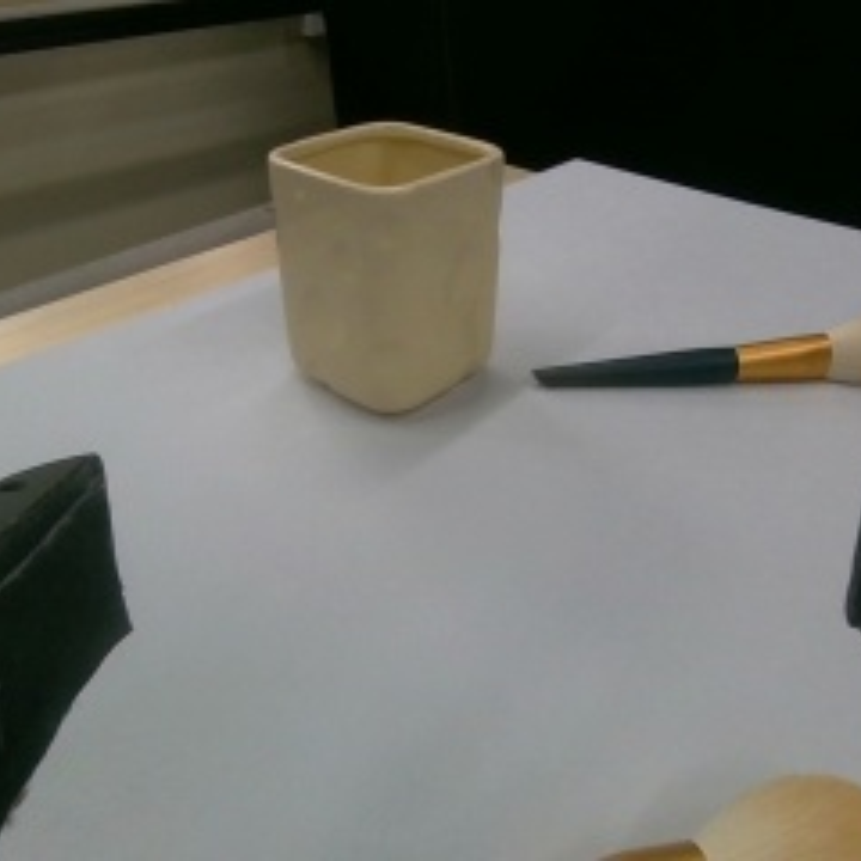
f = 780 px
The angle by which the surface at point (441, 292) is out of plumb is 1 deg.
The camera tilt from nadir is 55 deg.
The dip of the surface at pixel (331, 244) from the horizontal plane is 88 deg.
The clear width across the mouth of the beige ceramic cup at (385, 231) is 8 cm.
